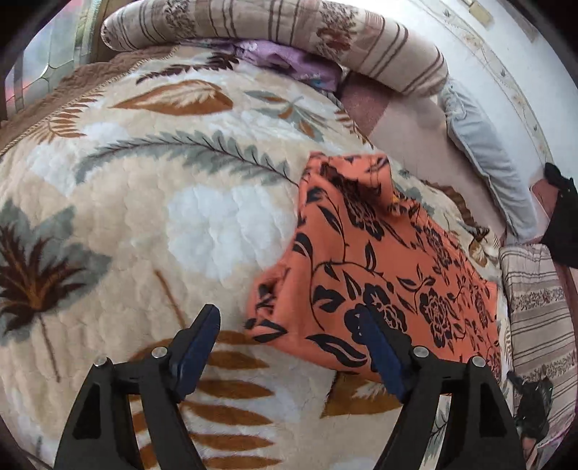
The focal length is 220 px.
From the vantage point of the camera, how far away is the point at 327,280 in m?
0.149

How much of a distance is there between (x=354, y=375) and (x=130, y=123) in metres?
0.334

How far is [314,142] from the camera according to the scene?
0.961 ft

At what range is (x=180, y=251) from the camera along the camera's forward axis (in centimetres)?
13.8

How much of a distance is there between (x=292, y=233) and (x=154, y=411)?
16.9 centimetres

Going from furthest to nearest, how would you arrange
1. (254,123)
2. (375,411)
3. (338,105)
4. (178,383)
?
(338,105) → (254,123) → (375,411) → (178,383)

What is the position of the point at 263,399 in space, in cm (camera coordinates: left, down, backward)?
(1.5, 9.3, -11.4)

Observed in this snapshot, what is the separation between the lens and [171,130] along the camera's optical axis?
19.0cm

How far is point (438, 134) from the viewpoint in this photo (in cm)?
39.9

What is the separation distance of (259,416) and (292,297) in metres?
0.079

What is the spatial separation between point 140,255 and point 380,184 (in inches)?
8.42

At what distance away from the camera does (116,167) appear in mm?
141

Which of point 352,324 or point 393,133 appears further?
point 393,133

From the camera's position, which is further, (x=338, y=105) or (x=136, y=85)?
(x=338, y=105)

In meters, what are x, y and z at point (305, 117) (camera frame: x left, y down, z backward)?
(-0.028, -0.219, -0.325)

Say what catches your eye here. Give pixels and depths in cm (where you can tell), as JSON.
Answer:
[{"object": "leaf-patterned plush blanket", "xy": [144, 224], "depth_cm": 13.3}, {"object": "striped cushion", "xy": [542, 318]}, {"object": "grey pillow", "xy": [480, 152]}, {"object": "purple cloth", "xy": [289, 61], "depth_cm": 29.5}, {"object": "striped rolled bolster", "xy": [274, 32]}]

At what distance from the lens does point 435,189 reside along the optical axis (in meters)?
0.467

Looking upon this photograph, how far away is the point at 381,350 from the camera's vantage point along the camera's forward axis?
81 millimetres
